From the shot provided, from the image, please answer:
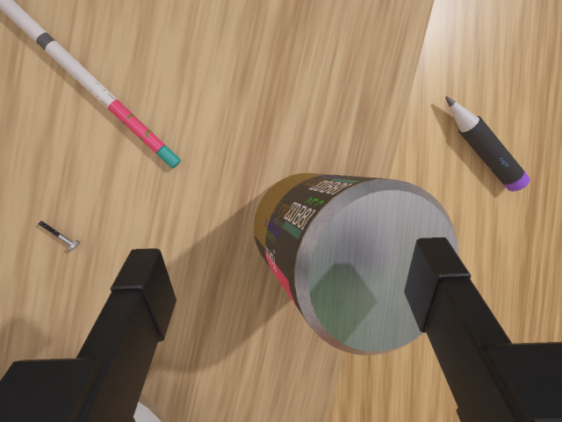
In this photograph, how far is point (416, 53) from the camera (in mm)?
241

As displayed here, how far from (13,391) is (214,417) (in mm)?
207

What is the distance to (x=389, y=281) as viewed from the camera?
133mm

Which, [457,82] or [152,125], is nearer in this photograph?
[152,125]

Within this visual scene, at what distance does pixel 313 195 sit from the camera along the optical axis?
0.147 meters

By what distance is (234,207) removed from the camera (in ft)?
0.739

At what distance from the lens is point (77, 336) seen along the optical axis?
213 mm

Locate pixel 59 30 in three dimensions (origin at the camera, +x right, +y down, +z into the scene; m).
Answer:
(-0.125, -0.102, 0.189)

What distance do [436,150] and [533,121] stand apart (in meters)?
0.094

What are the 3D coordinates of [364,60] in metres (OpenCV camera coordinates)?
(0.058, -0.105, 0.233)

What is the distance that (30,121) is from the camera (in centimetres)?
19.1

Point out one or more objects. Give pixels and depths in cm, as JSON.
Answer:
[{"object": "can", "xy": [349, 253], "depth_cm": 12.7}, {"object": "bolt", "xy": [60, 236], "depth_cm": 19.8}, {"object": "pen", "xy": [88, 81], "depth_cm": 18.8}, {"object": "marker", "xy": [488, 148], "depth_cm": 25.1}]

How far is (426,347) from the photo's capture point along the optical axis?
0.282 m

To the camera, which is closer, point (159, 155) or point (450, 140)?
point (159, 155)

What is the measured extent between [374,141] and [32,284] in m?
0.242

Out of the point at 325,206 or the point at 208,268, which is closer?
the point at 325,206

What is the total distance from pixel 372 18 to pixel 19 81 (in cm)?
22.2

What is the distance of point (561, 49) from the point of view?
0.897 feet
